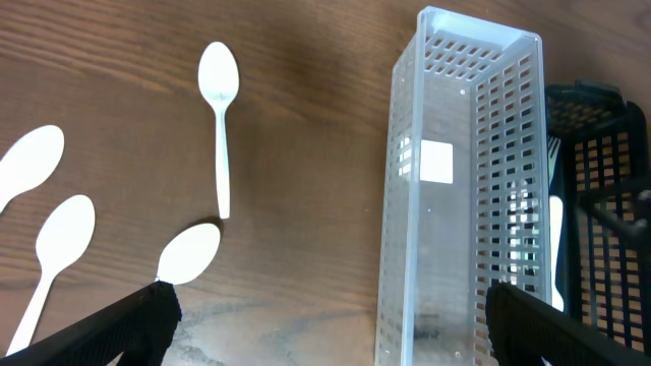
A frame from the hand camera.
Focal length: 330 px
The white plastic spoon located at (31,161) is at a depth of 28.0 cm.
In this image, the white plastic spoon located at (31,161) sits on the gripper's left.
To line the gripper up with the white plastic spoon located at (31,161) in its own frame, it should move 25.4 cm left and 3.4 cm down.
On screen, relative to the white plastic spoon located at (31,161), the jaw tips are lower.
